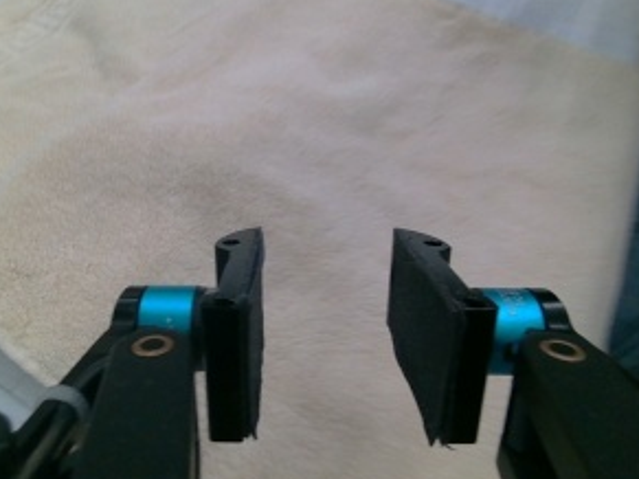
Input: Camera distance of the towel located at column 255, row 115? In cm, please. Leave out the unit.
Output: 29.3
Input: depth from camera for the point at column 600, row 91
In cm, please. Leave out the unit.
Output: 30.7
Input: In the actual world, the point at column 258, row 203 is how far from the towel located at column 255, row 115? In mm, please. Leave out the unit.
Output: 73
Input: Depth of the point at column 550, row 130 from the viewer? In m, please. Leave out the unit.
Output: 0.285
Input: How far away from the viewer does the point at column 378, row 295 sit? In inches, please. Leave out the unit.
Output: 8.5
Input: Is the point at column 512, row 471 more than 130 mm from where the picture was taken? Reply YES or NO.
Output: NO
